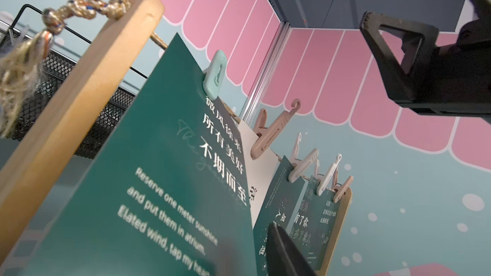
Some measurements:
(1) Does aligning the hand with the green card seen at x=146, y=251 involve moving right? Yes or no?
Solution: no
